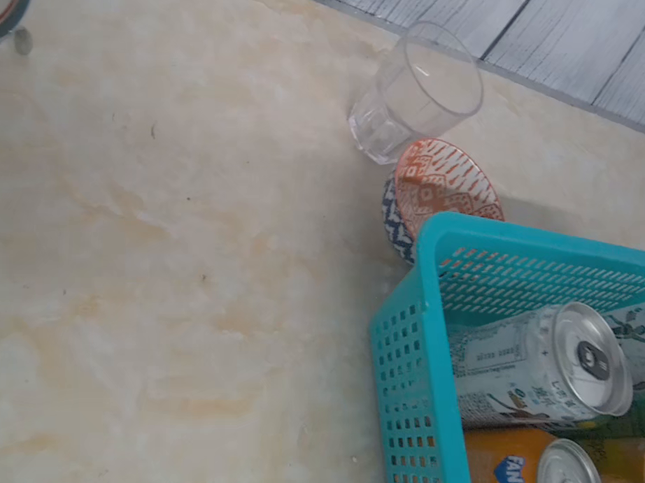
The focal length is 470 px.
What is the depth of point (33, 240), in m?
0.277
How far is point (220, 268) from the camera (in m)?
0.325
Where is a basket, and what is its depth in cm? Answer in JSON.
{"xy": [490, 268], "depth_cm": 34.1}
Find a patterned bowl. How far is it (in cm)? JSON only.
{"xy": [438, 181], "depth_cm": 41.4}
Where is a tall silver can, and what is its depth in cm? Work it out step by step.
Pixel: (541, 370)
Endpoints: (528, 312), (551, 425)
Span in the image = sqrt((551 - 528)**2 + (425 - 312)**2) = 115 px
True span ~ 5.9 cm
Distance = focal length * true span / span in the image = 470 * 5.9 / 115 = 24.1 cm
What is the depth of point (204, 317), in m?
0.309
